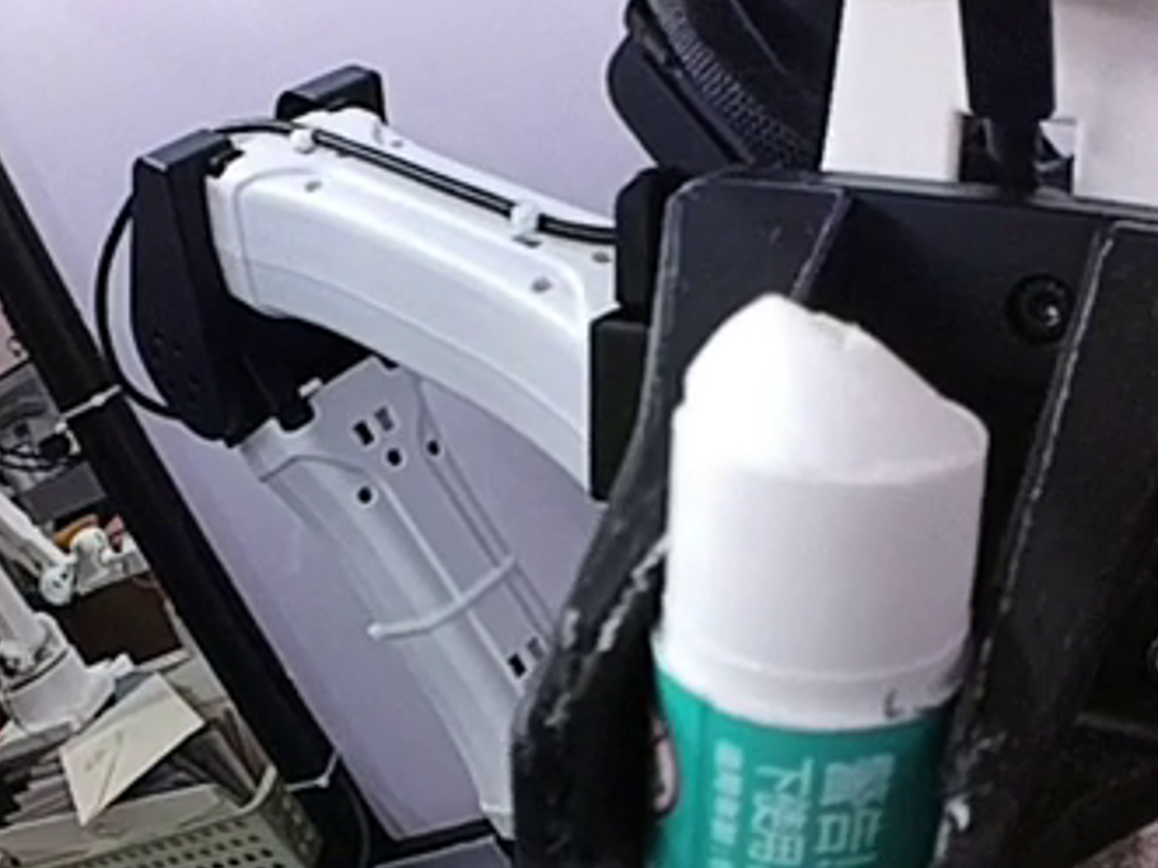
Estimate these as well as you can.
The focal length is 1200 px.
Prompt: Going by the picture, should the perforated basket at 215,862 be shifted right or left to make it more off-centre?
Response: Left

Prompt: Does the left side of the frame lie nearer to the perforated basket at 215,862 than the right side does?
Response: Yes

